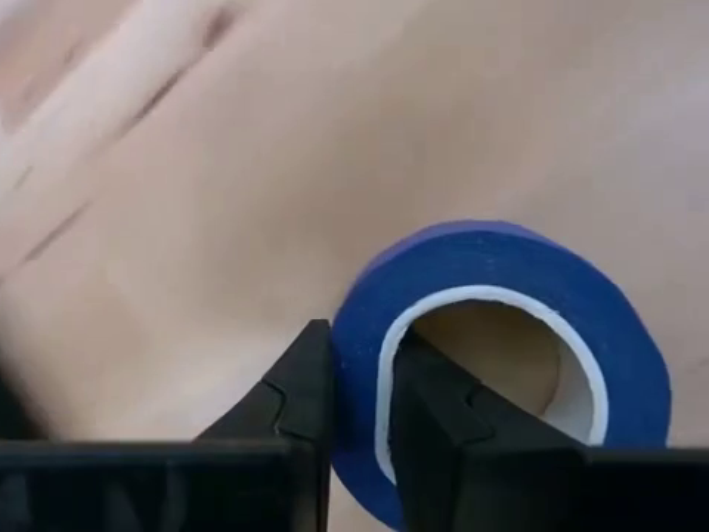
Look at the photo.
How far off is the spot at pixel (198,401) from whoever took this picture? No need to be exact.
Approx. 12 centimetres

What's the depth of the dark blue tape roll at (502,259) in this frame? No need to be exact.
Approx. 8 centimetres

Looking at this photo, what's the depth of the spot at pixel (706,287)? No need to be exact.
Approx. 10 centimetres

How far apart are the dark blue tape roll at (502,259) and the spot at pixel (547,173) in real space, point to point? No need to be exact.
Approx. 3 centimetres

